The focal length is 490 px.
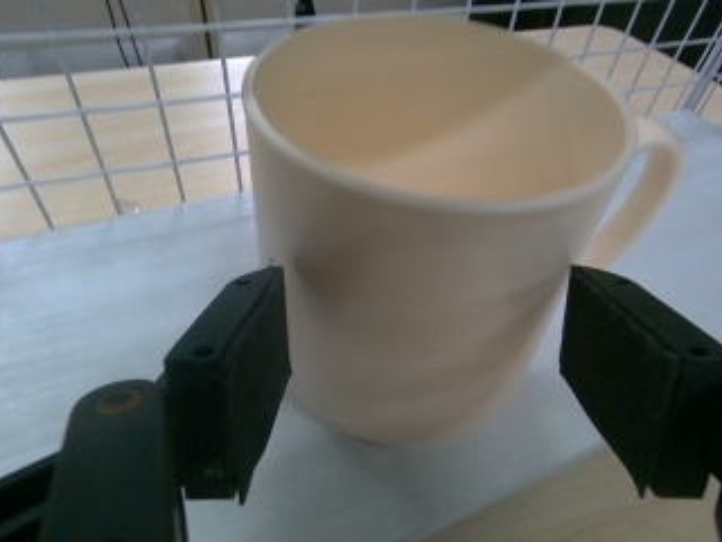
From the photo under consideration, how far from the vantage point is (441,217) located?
72 mm

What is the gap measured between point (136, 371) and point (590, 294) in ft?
0.45

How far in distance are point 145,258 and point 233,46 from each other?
4.762 feet

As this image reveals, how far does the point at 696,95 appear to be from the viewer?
32.0cm

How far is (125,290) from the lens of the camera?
0.18 m

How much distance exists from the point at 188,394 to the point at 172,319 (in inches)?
4.45

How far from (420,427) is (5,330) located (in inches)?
5.51

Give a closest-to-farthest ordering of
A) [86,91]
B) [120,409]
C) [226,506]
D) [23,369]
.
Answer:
[120,409], [226,506], [23,369], [86,91]

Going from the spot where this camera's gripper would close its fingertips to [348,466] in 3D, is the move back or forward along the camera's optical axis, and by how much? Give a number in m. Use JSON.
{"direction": "forward", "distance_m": 0.030}

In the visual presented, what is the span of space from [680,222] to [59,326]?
272mm

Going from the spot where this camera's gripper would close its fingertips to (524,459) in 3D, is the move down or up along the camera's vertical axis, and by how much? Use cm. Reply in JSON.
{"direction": "down", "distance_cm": 5.1}

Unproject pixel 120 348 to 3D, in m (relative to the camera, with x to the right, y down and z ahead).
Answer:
(-0.079, 0.026, 0.164)

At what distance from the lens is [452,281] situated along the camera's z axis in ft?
0.32

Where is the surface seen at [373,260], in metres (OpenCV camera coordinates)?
(0.002, -0.002, 0.082)

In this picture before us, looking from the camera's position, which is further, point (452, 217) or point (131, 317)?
point (131, 317)

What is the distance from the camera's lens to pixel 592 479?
0.508 feet

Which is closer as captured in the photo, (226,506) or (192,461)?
(192,461)

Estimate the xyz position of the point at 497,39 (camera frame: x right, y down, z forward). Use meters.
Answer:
(0.038, -0.063, 0.132)

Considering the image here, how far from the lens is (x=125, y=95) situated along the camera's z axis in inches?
11.78

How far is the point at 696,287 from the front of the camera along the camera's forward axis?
0.676ft

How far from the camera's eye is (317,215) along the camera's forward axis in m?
0.08

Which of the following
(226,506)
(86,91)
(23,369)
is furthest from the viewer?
(86,91)

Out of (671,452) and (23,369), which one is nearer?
(671,452)

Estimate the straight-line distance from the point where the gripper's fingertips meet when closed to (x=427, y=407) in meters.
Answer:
0.04

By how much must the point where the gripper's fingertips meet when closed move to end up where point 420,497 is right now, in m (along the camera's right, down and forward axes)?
(0.003, 0.057, 0.025)

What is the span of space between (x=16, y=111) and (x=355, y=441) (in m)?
0.27

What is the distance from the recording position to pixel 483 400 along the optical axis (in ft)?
0.45
